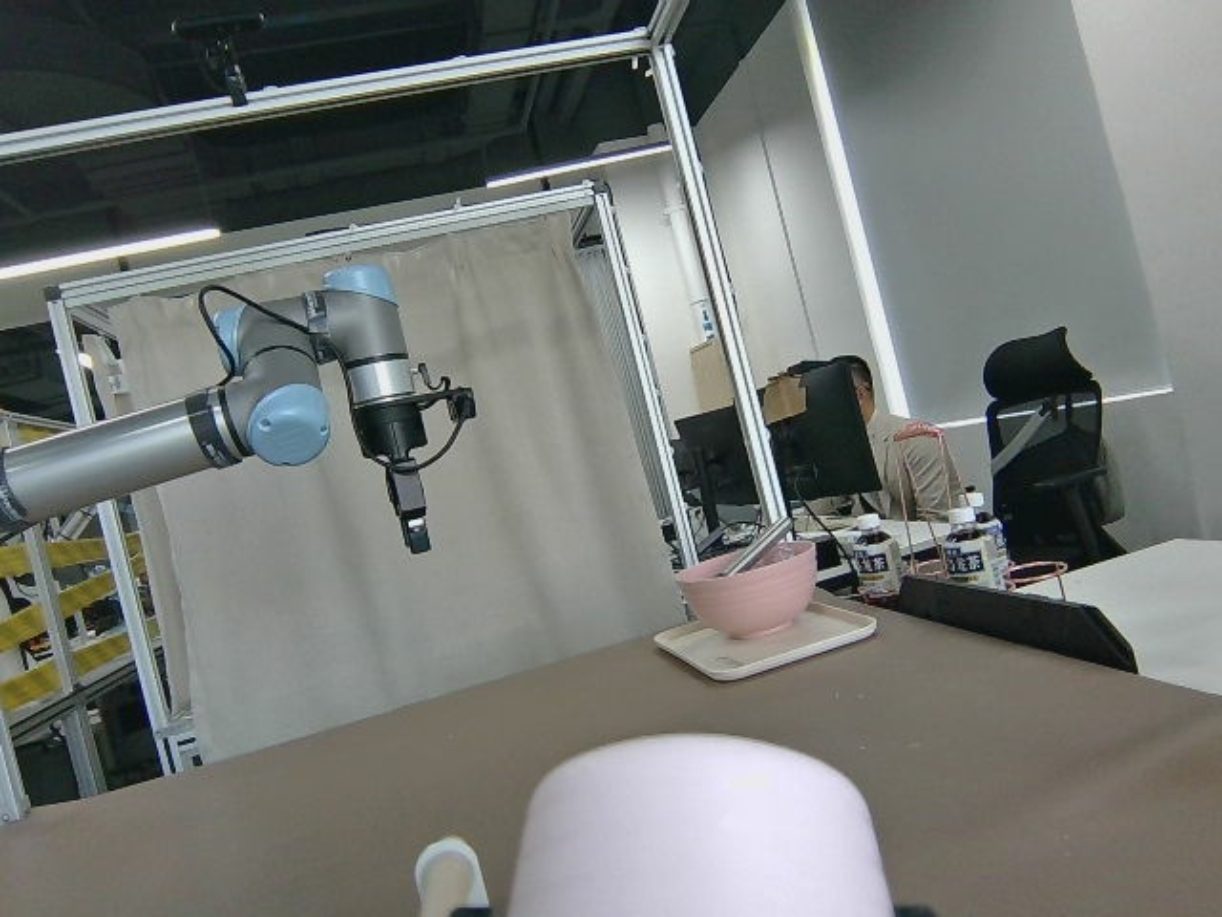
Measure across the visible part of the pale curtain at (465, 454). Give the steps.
Physical size: about 102.1 cm
Edge pixels: (170, 542), (626, 407)
Size in pixels = sqrt((626 - 170)^2 + (542 - 407)^2) = 476 px
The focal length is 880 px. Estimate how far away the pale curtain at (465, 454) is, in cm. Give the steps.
Distance from the camera = focal length * physical size / size in pixels = 880 * 102.1 / 476 = 188.8 cm
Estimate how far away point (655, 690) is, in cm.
104.6
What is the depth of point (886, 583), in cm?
120.1
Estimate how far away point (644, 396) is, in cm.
206.1
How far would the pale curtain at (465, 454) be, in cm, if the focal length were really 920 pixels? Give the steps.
Distance from the camera = focal length * physical size / size in pixels = 920 * 102.1 / 476 = 197.3 cm
